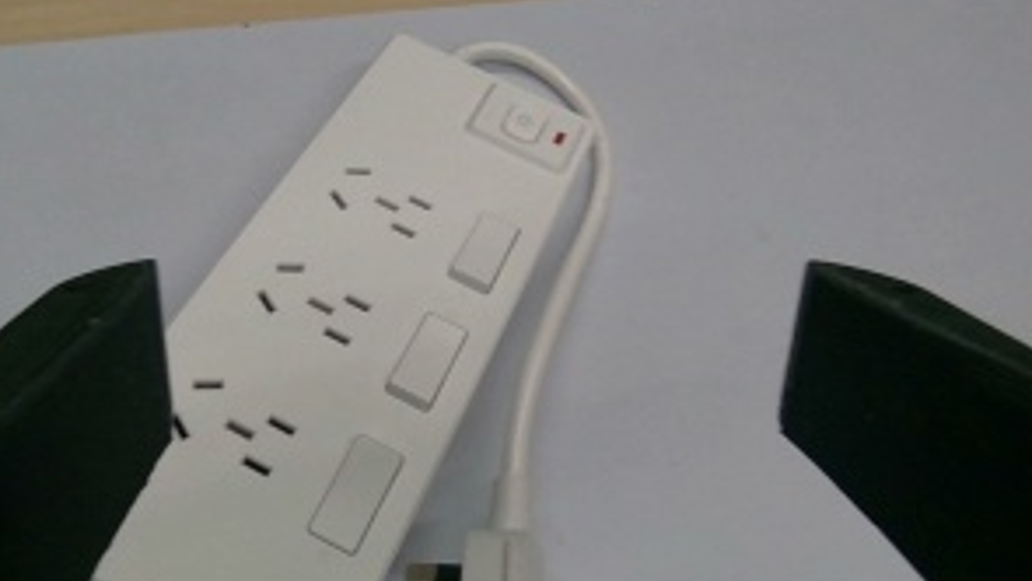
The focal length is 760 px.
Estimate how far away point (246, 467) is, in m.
0.200
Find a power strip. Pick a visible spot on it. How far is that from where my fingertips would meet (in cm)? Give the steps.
Where the fingertips would meet: at (491, 344), depth ≈ 11.4 cm
Power strip: at (337, 330), depth ≈ 22.3 cm
Forward = object depth − fingertip depth = 22.3 − 11.4 = 10.9 cm
Right of the fingertips ≈ -3.6 cm
Down from the fingertips ≈ 0.3 cm
Distance = √(forward² + right² + down²) = √(10.9² + (-3.6)² + 0.3²) = 11.5 cm
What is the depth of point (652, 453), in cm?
24.6
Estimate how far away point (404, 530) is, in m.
0.198
